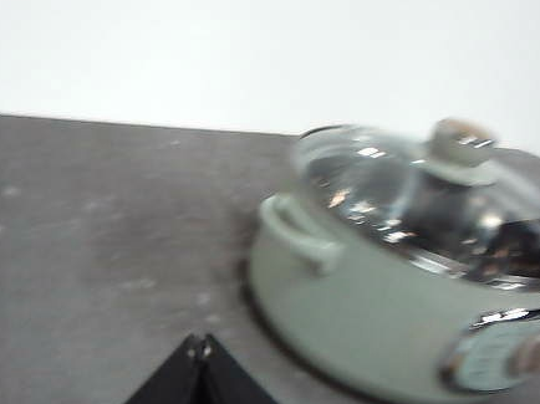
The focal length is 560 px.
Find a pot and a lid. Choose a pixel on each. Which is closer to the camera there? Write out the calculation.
Pot: pixel (412, 266), depth ≈ 36.3 cm
Lid: pixel (434, 200), depth ≈ 45.3 cm
Depths: 36.3 < 45.3
Closer to the camera: pot
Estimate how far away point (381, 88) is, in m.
0.904
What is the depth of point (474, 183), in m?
0.411
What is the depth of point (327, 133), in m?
0.515
